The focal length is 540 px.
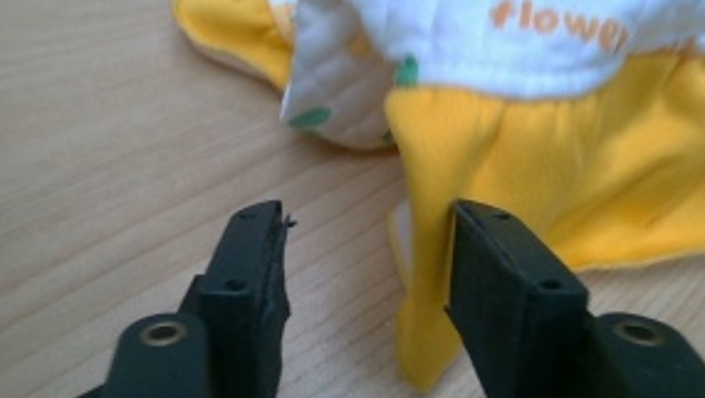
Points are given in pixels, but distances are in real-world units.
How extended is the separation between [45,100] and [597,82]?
17.2 centimetres

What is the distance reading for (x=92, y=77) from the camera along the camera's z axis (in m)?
0.188

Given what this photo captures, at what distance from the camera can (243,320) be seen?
0.237 ft

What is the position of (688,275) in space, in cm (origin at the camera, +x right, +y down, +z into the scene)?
(10.4, 2.4, 17.3)

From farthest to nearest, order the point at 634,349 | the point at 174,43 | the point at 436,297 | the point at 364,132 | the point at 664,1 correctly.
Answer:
1. the point at 174,43
2. the point at 364,132
3. the point at 664,1
4. the point at 436,297
5. the point at 634,349

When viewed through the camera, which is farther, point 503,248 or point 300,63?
point 300,63

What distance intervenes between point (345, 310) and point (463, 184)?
58mm

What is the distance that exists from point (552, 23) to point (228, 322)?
10.5cm

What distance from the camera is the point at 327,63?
0.508ft

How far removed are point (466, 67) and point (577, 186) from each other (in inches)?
1.91

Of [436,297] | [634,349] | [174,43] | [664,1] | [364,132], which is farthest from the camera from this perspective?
[174,43]

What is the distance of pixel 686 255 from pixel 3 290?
20.5cm

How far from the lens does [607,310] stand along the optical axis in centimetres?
16.3

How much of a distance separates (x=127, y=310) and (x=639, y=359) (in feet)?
0.413

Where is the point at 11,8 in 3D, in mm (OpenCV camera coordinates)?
(-134, -75, 202)

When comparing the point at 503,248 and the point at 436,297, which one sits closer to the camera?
the point at 503,248

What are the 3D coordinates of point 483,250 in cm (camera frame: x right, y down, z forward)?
(2.1, 0.9, 8.9)

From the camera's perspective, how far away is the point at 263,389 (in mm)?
76

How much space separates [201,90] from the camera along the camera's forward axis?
0.191 m

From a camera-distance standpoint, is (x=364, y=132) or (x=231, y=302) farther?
(x=364, y=132)

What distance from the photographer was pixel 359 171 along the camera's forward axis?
180 millimetres

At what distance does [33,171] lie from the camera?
0.165 meters

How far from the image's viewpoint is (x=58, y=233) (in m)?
0.154
